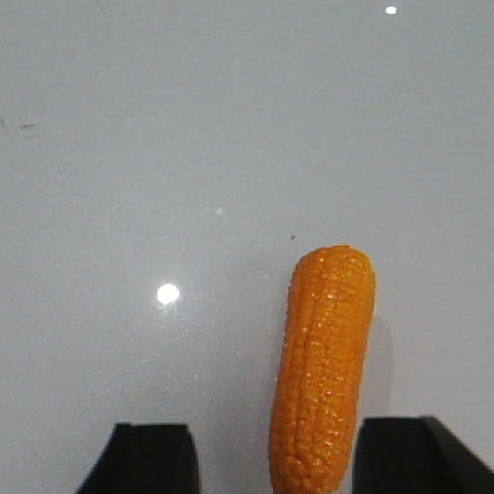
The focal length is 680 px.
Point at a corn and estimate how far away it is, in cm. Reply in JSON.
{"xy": [331, 290], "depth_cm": 33.1}
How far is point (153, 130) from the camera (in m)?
0.454
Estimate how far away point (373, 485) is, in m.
0.098
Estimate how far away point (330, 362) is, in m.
0.314
